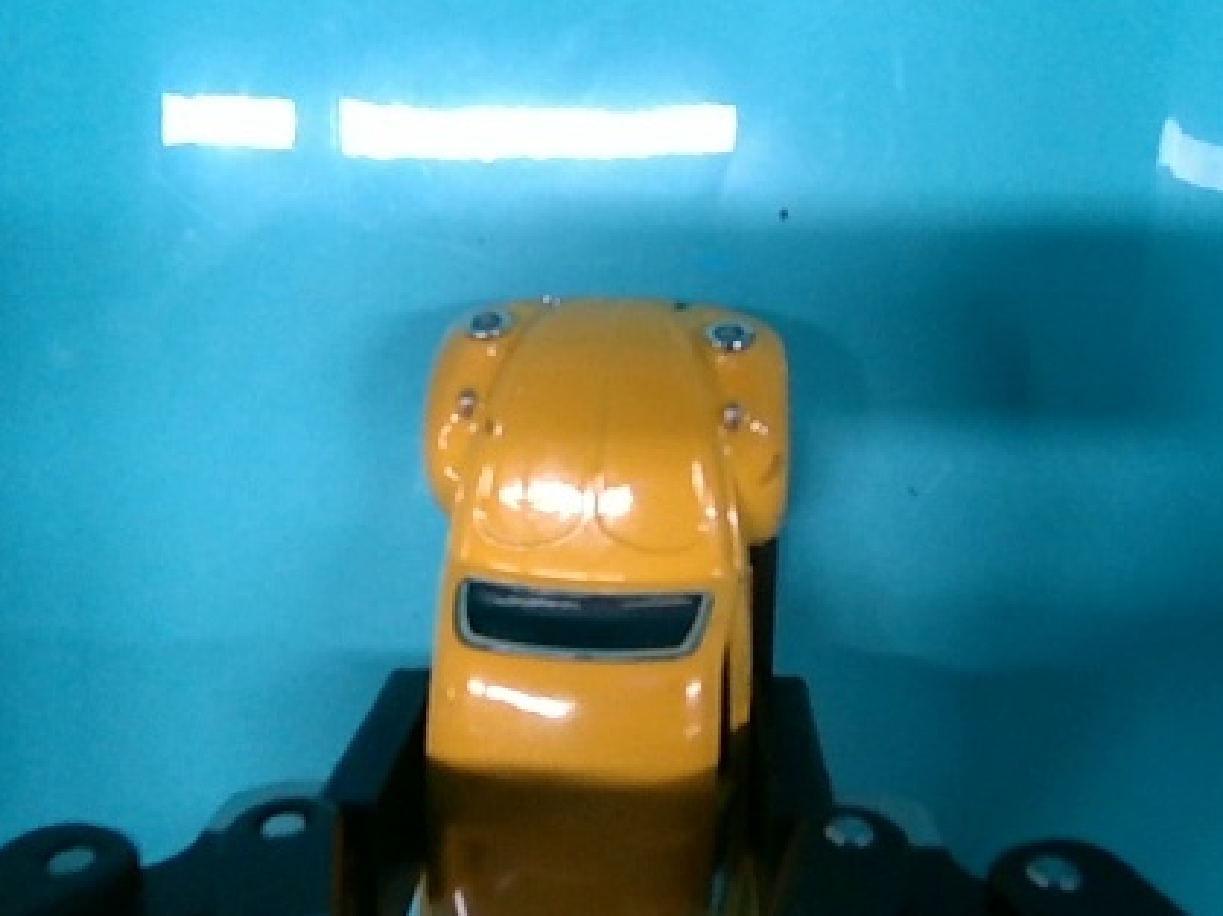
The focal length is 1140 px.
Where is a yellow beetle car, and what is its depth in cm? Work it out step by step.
Pixel: (602, 433)
Edge pixels: (434, 668), (755, 670)
Apparent size = √((755 - 434)² + (670 - 668)²) = 321 px
Actual size ≈ 3.9 cm
Distance from the camera = focal length × actual size / apparent size = 1140 × 3.9 / 321 = 13.9 cm
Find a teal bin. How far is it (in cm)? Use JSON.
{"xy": [1075, 24], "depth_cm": 15.9}
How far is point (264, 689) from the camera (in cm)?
17.8
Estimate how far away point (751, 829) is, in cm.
14.2
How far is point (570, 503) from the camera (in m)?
0.13
